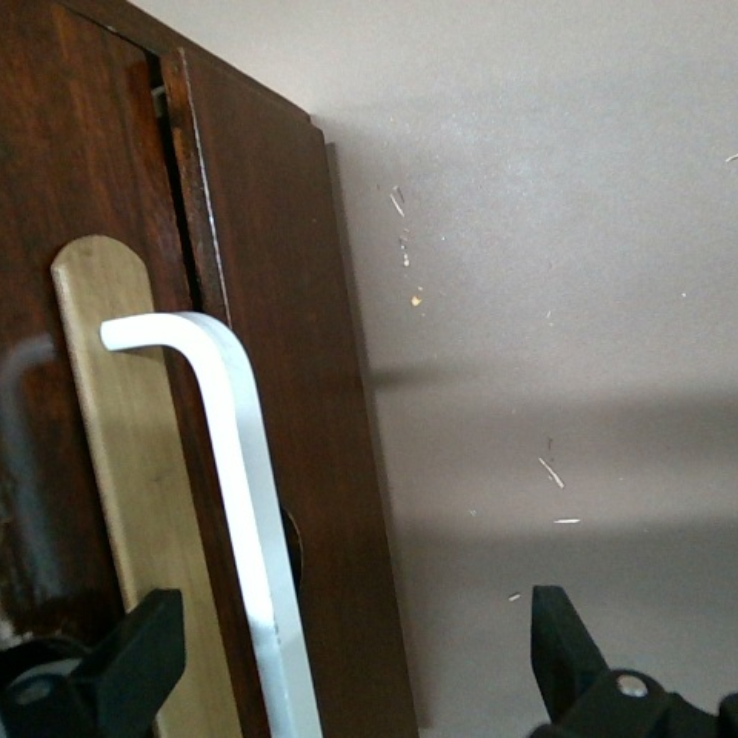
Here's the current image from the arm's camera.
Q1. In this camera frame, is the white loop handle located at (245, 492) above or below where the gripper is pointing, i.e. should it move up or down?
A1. up

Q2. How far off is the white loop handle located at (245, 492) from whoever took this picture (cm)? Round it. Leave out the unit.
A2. 14

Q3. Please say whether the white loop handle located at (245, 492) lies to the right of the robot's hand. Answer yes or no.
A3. no

